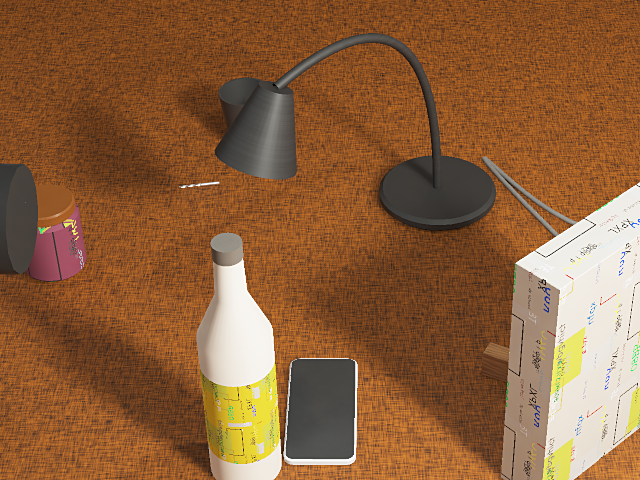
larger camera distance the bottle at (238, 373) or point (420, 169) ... Point (420, 169)
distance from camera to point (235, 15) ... 2.32 m
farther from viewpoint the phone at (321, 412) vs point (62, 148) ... Point (62, 148)
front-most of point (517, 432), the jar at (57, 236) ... Point (517, 432)
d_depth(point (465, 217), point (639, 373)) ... 0.34 m
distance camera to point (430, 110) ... 1.82 m
